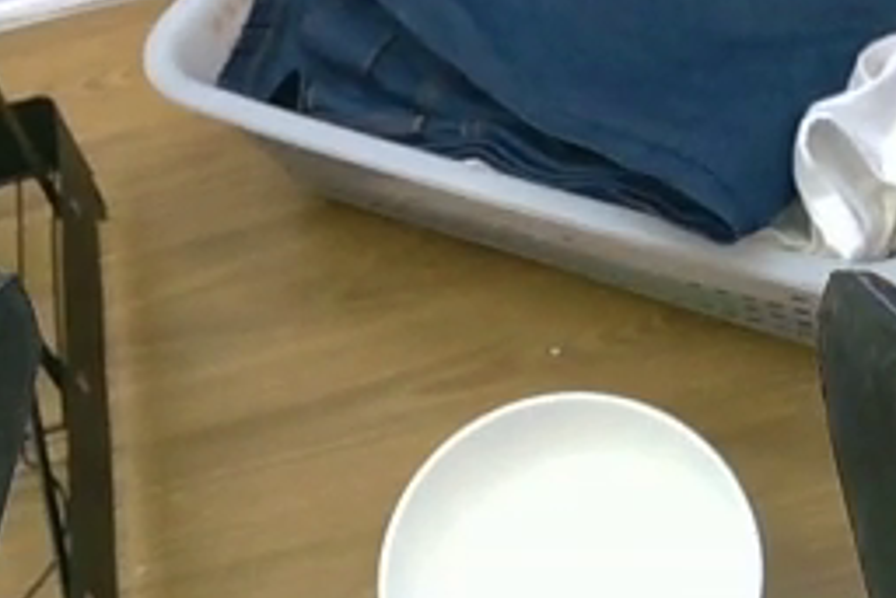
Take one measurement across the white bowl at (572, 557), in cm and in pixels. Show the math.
Physical size: about 11.5 cm
Edges: (379, 594), (761, 594)
Size in pixels = 761 - 379 = 382 px
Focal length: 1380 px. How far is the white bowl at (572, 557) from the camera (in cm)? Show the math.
Distance from the camera = focal length * physical size / size in pixels = 1380 * 11.5 / 382 = 41.5 cm
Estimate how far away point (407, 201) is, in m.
0.60
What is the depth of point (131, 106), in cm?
72.3
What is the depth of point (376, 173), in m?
0.58
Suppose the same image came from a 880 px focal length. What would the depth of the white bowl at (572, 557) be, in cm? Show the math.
Distance from the camera = focal length * physical size / size in pixels = 880 * 11.5 / 382 = 26.5 cm
